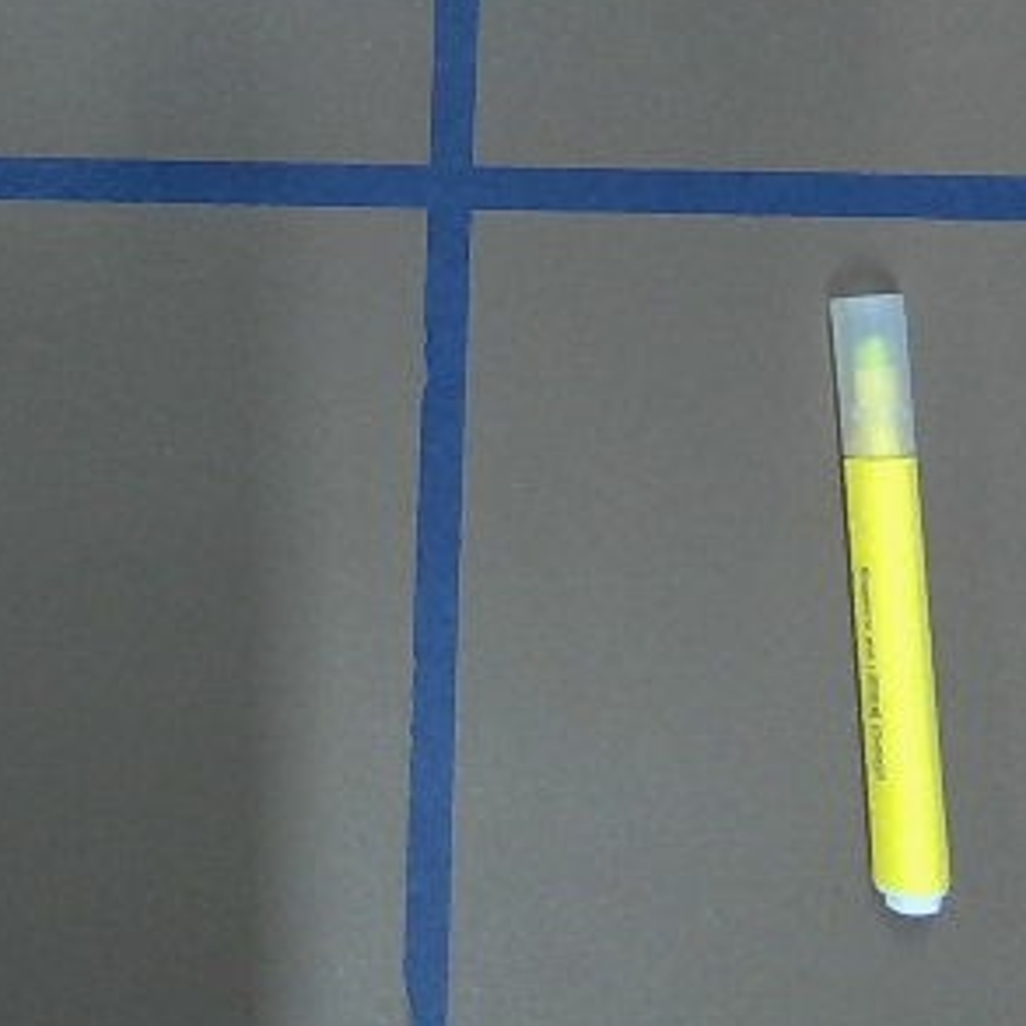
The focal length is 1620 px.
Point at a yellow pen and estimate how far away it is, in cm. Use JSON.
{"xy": [912, 859], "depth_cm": 34.7}
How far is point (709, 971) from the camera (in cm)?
36.2
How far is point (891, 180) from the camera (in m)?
0.364
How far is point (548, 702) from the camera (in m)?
0.367
